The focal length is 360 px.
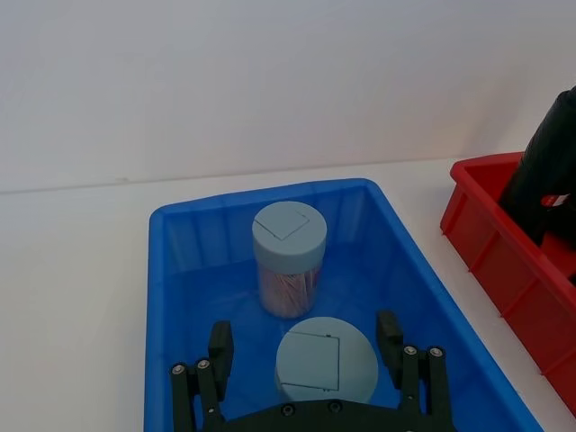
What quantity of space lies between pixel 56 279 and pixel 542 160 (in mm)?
380

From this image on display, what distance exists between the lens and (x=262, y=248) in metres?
0.217

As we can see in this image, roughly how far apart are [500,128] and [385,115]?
16.3cm

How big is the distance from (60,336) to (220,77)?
0.248 metres

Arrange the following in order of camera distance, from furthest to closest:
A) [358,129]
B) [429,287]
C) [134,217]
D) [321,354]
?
[358,129] → [134,217] → [429,287] → [321,354]

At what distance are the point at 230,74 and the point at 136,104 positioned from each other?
0.091m

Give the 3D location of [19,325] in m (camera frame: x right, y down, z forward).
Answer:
(-0.202, 0.086, 0.262)

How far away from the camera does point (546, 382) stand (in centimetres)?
24.8

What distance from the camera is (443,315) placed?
0.205 meters

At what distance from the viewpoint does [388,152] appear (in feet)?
1.398

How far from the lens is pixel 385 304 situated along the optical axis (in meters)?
0.276

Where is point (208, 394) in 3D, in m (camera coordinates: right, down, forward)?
(-0.032, 0.072, 0.138)

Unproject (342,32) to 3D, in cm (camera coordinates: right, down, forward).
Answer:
(4.8, -16.1, 32.0)

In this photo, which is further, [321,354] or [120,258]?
[120,258]

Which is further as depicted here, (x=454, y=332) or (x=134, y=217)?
(x=134, y=217)

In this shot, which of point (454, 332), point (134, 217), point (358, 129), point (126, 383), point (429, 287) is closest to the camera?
point (454, 332)

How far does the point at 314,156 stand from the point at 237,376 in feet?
0.819

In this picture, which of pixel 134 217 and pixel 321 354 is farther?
pixel 134 217

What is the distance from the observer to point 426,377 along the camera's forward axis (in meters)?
0.143

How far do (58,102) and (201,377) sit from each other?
0.285 m

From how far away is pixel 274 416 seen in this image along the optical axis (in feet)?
0.392

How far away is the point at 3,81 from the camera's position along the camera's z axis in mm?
288

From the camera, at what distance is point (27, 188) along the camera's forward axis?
1.174 ft
